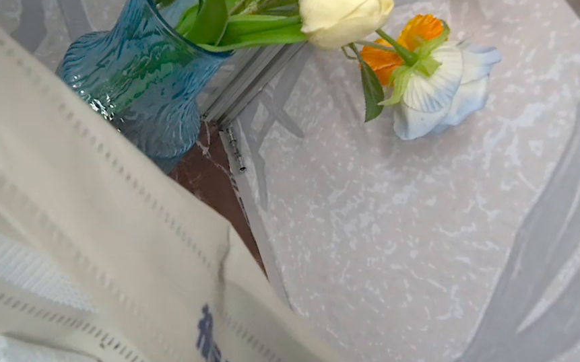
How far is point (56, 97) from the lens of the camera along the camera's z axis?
90 millimetres

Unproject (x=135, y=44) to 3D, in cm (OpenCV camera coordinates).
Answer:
(-11.0, -9.0, 30.7)

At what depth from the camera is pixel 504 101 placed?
41.8 centimetres

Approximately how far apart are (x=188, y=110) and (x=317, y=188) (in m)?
0.219

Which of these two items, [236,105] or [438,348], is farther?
[236,105]

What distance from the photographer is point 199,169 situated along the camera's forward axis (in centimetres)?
52.9

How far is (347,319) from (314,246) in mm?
82

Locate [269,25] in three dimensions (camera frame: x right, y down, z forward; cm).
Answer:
(-1.4, -8.5, 26.9)

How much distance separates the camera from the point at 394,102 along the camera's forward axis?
368 millimetres

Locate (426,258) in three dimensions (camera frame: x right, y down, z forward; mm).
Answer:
(124, 69, 453)

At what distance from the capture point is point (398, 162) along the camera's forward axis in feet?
1.554

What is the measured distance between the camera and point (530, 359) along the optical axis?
1.303 feet

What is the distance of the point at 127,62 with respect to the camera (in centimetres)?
31.3

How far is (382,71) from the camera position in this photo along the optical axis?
0.403 metres

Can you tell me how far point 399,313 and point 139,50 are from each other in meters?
0.334

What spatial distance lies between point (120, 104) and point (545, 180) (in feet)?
1.105

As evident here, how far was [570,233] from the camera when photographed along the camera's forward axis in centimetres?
38.5

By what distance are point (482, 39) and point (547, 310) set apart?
21.7 cm

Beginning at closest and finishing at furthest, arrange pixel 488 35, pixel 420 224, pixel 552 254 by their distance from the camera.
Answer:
pixel 552 254 → pixel 488 35 → pixel 420 224

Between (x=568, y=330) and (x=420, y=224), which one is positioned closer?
(x=568, y=330)

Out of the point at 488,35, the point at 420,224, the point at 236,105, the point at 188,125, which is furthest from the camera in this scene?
the point at 236,105

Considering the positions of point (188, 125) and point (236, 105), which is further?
point (236, 105)

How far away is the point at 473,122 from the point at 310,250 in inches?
8.27
